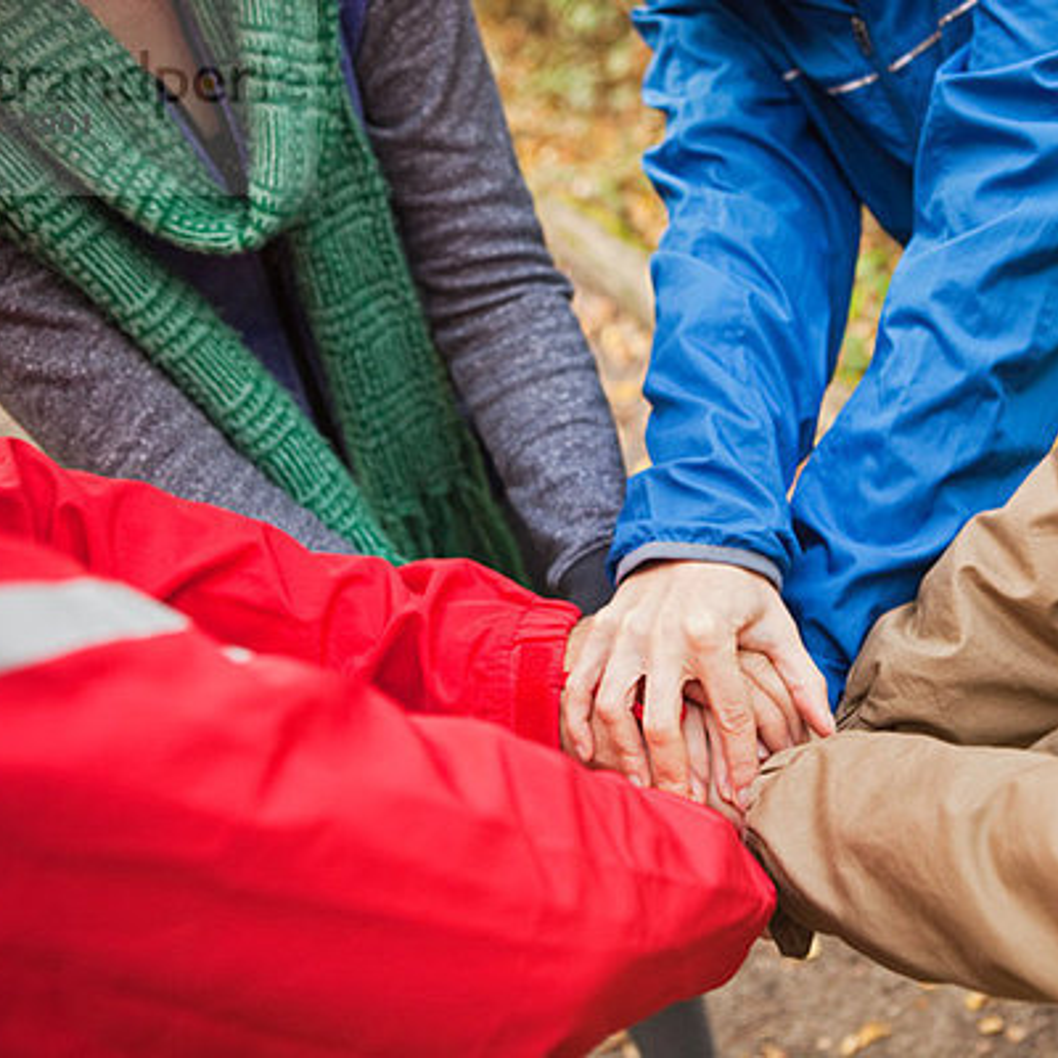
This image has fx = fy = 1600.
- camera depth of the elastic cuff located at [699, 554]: 95.5 centimeters
